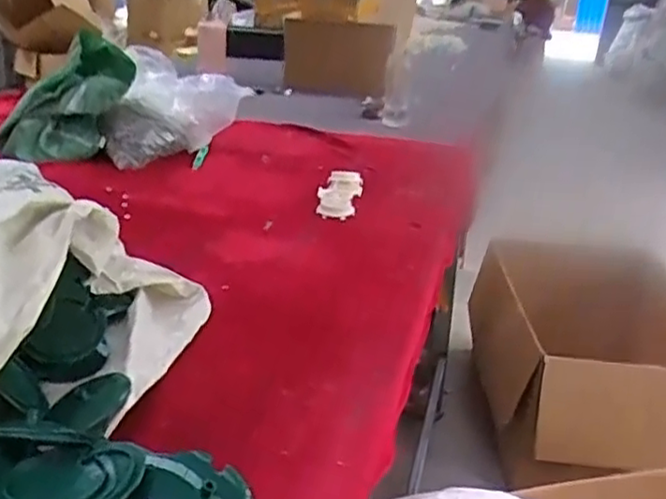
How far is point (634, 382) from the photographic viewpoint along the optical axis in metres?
1.401

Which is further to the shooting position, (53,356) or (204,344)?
(204,344)

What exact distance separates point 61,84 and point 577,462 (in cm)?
128.2

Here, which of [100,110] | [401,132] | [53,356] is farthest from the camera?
[401,132]

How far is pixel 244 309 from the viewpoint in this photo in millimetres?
762

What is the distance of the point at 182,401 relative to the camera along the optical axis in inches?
23.65

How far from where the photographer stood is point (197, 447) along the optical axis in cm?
53.5

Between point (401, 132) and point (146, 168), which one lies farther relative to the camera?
point (401, 132)

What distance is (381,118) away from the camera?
208.7 cm

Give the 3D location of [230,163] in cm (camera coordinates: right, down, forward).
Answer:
(-21.8, -18.4, 142.9)

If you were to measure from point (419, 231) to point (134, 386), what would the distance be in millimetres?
596

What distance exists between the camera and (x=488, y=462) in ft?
6.058

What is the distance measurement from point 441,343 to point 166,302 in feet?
3.740

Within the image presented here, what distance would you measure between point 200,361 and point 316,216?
1.528 ft

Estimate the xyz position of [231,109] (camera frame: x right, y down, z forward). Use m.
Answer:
(-0.229, -0.319, 1.517)

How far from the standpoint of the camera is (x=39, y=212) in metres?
0.672

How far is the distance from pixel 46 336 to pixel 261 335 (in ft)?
0.667

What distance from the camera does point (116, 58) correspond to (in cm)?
137.6

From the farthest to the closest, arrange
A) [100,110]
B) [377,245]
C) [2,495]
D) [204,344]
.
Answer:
1. [100,110]
2. [377,245]
3. [204,344]
4. [2,495]

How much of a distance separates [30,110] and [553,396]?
1.181 m

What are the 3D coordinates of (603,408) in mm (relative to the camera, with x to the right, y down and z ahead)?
(570, 335, 1410)

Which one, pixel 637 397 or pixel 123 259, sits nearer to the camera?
pixel 123 259

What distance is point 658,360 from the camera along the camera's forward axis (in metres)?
2.231
